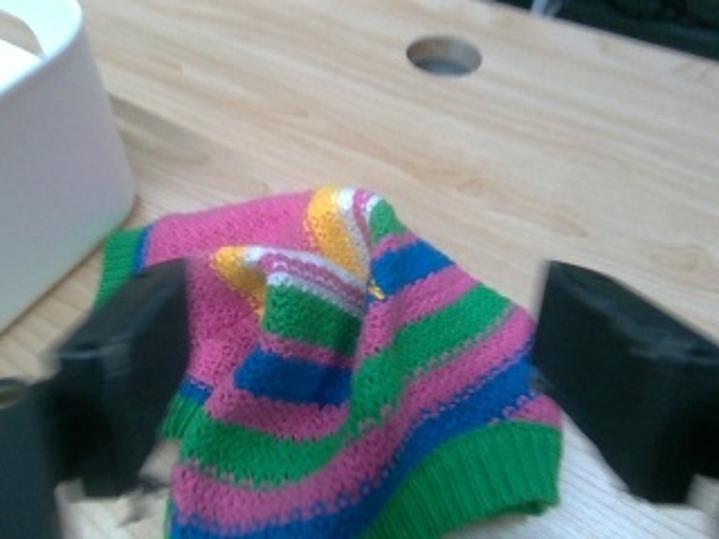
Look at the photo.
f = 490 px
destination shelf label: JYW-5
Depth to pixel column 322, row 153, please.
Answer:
10.5 in
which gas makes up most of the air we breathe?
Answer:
nitrogen
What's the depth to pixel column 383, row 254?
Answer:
6.5 in
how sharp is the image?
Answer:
a bit soft and grainy
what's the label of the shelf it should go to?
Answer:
the shelf label is JYW-5.
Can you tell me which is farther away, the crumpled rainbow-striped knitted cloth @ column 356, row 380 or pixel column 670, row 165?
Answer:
Pixel column 670, row 165
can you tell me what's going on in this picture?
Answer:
a colourful striped knitted item lies crumpled on a light wood surface between two dark gripper fingers, with a white container off to the left.
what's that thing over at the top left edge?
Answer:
it's a white container with rounded corners, only partly in view.
